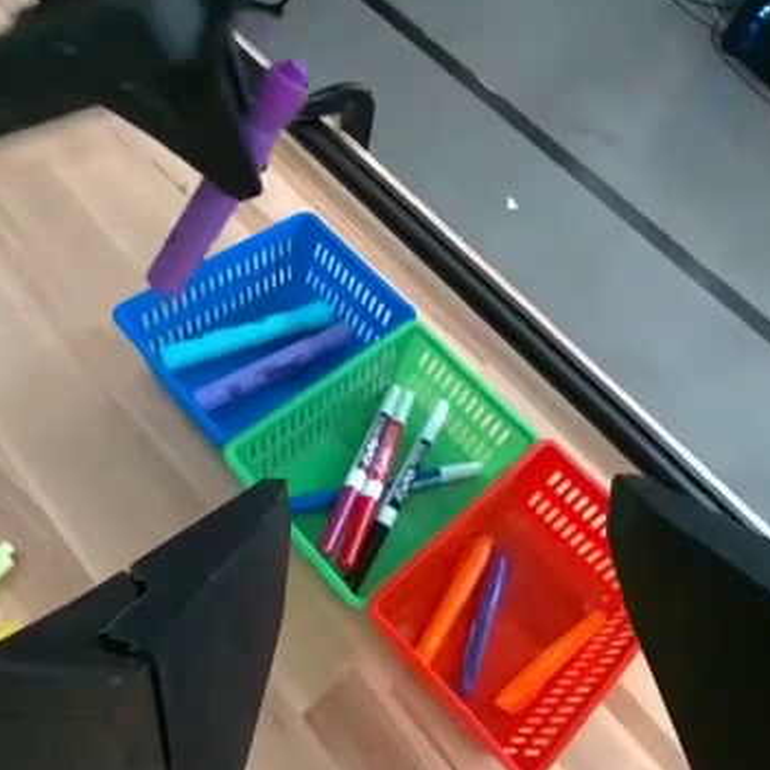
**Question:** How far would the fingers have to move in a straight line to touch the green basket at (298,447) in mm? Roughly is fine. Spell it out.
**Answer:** three hundred thirty-nine millimetres

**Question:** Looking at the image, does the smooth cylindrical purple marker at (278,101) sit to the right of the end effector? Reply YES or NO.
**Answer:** NO

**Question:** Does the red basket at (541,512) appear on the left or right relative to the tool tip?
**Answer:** right

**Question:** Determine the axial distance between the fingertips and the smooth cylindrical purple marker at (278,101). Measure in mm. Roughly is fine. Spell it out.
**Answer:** two hundred millimetres

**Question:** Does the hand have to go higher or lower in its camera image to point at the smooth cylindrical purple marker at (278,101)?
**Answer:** up

